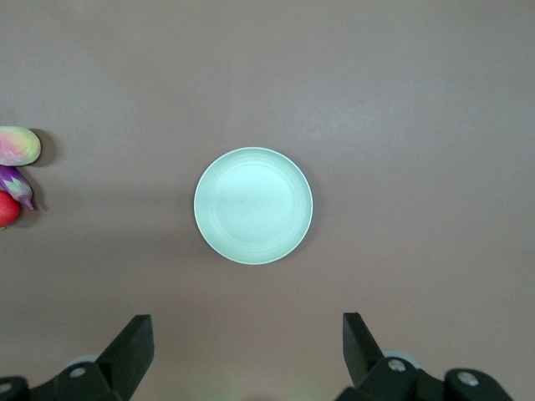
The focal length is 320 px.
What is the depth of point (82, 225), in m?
0.65
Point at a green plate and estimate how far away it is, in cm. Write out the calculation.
Position in the image: (253, 195)
Endpoints: (194, 205), (312, 205)
Apparent span = 312 − 194 = 118 px
Real span ≈ 22.3 cm
Depth = focal length × real span ÷ apparent span = 320 × 22.3 ÷ 118 = 60.5 cm
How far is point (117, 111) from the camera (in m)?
0.61
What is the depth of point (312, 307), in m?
0.66
